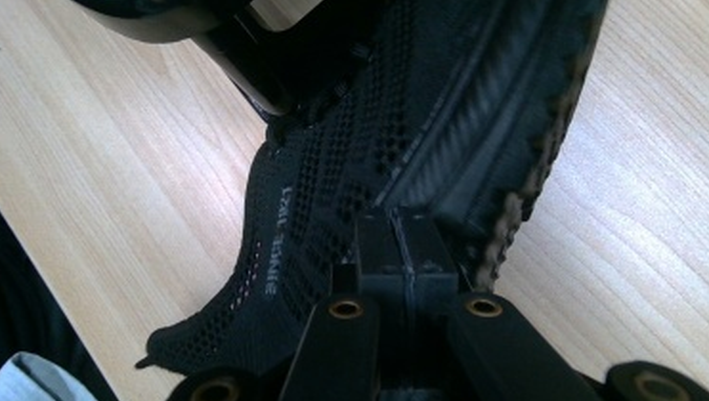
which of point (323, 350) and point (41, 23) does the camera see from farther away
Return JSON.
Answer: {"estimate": "point (41, 23)"}
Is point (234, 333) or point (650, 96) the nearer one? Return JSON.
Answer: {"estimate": "point (234, 333)"}
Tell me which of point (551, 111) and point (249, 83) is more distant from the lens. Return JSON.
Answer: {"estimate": "point (249, 83)"}
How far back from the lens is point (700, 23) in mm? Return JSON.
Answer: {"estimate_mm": 184}
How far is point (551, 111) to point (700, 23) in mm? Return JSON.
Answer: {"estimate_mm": 162}
